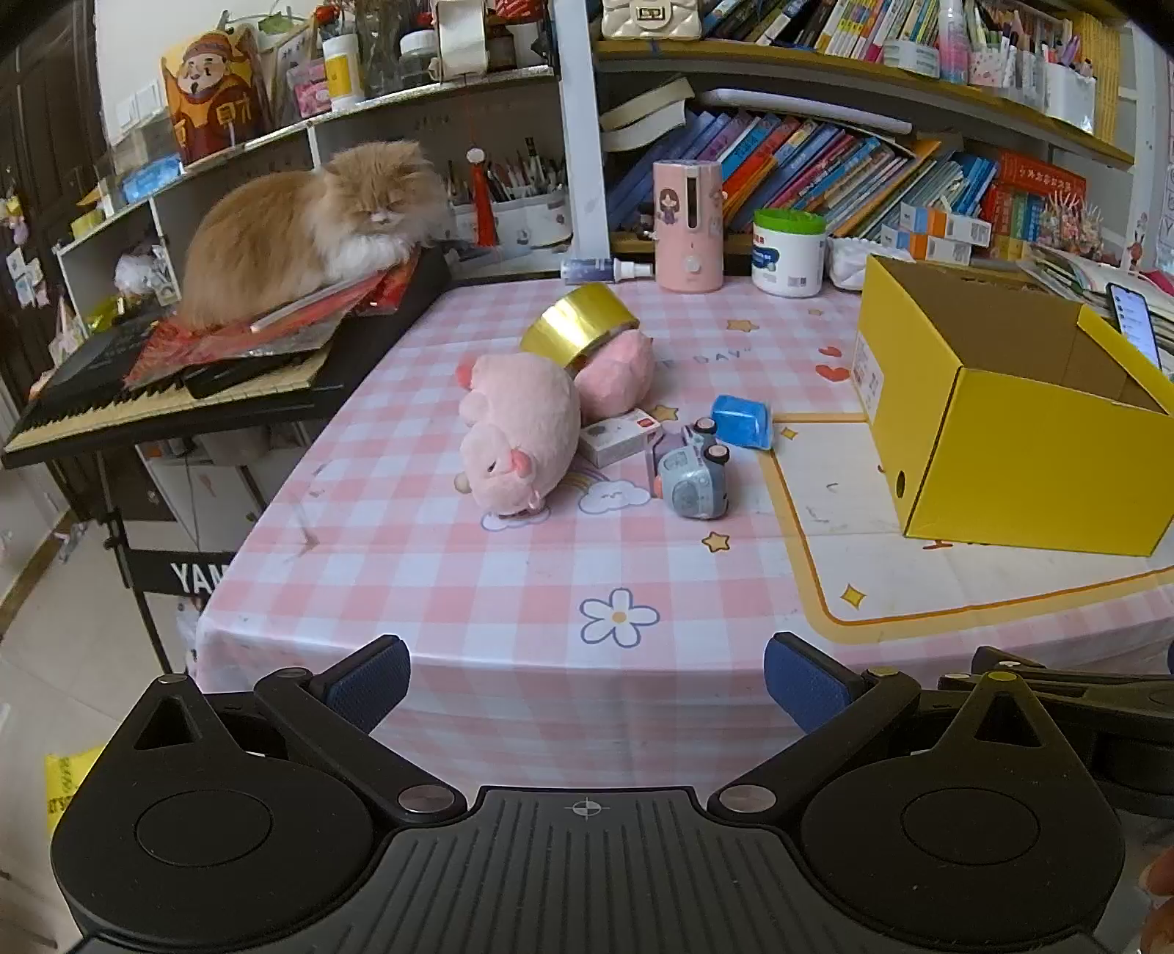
xyz of the gold tape roll relative to the camera, in inches, axes x right, y forward, z up.

-0.3, 15.8, 5.5

Please provide the camera-relative position of the pink pig plush as an (x, y, z) triple in inches, using the convention x right, y forward, z up.

-1.7, 12.6, 1.7

